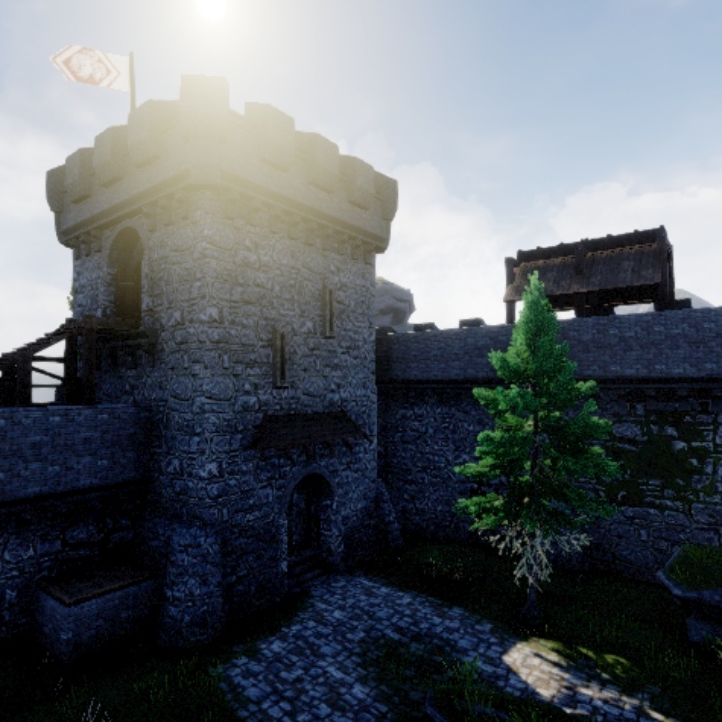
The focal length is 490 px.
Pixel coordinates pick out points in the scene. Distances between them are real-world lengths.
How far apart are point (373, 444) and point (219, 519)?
896 centimetres

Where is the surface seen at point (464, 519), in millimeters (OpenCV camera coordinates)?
(5042, 7887, 24805)

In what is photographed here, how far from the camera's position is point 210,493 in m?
14.9

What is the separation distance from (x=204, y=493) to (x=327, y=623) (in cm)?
553

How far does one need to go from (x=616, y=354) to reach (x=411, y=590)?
12.5m

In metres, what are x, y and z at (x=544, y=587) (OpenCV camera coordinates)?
(6.66, 8.33, 18.56)

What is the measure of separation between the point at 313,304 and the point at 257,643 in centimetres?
1185

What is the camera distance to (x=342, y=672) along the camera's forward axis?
1236 centimetres

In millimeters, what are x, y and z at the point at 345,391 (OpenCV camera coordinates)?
(-722, 1303, 20851)

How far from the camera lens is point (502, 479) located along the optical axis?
2382cm

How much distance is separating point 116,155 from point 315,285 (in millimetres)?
8701

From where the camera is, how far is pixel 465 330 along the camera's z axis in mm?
24608

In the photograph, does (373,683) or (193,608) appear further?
(193,608)

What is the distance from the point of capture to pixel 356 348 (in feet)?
70.8

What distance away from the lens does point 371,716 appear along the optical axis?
10821 millimetres

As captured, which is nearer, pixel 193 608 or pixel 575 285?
pixel 193 608

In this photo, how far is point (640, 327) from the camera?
67.3ft

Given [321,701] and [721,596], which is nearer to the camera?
[321,701]

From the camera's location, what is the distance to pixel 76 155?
18511mm

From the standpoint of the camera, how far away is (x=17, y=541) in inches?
525

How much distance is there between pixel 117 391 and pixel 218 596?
869 centimetres

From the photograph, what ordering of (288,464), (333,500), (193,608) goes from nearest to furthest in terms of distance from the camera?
(193,608) < (288,464) < (333,500)

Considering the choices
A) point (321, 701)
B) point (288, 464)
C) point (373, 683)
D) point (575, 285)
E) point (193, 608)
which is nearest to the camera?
point (321, 701)
